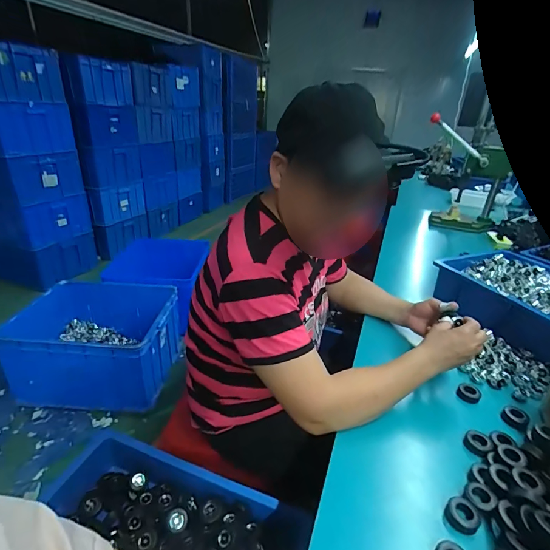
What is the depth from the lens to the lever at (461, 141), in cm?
124.2
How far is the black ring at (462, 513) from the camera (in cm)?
42.3
